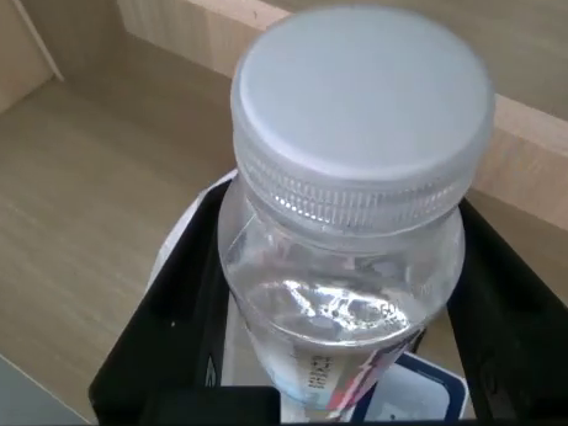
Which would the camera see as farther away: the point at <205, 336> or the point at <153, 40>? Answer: point at <153, 40>
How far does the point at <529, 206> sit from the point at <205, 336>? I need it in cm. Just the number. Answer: 53.9
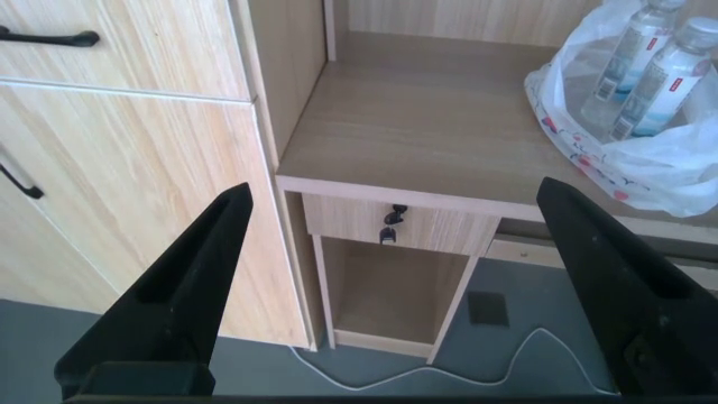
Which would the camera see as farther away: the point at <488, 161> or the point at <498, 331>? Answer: point at <498, 331>
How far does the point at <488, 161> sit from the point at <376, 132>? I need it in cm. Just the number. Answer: 17.0
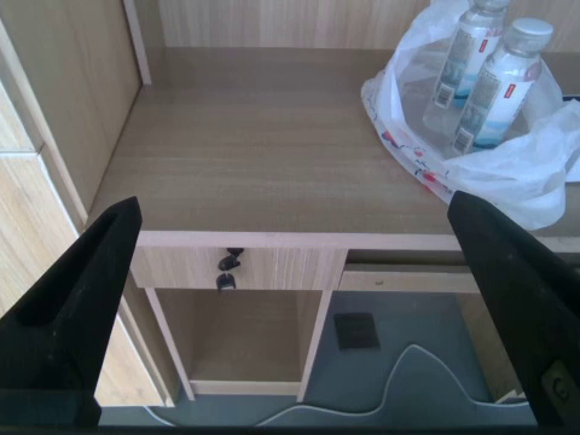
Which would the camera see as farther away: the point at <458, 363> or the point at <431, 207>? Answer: point at <458, 363>
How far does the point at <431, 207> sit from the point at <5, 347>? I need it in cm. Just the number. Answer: 49.6
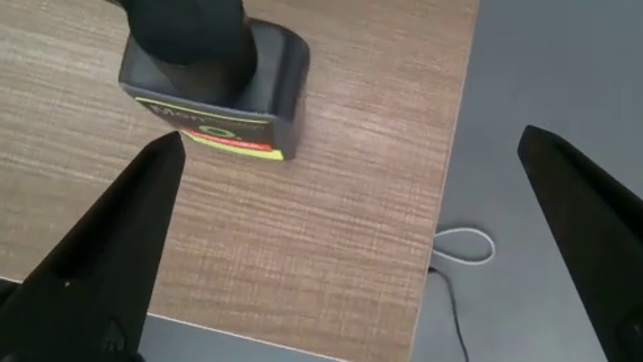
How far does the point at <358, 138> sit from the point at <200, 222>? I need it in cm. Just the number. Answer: 10.5
